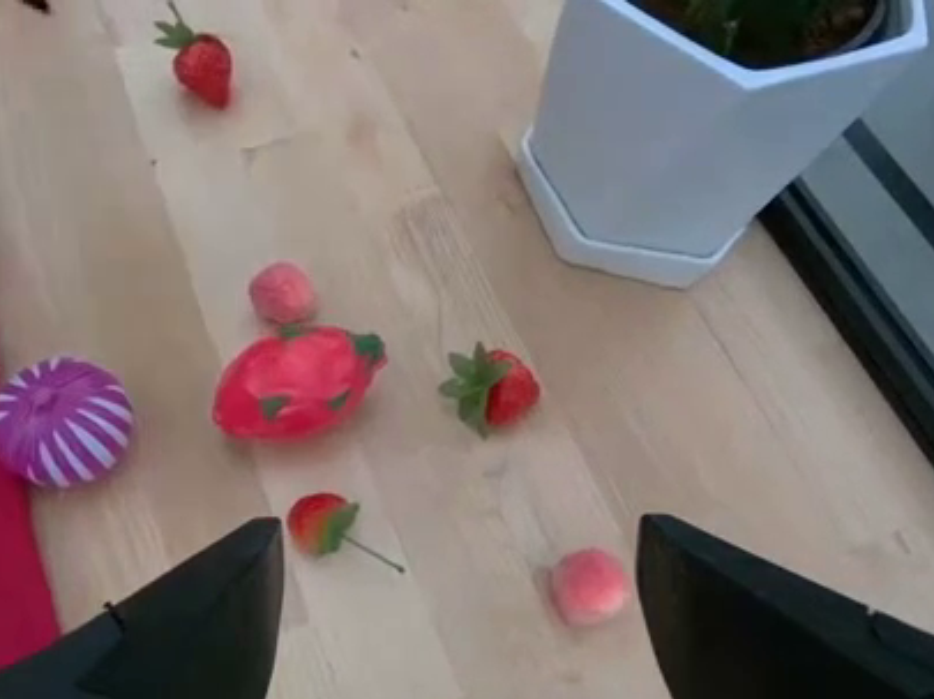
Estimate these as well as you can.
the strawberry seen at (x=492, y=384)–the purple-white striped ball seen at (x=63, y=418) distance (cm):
18
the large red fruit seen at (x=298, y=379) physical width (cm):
6
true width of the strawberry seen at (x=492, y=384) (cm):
4
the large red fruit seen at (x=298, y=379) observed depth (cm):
31
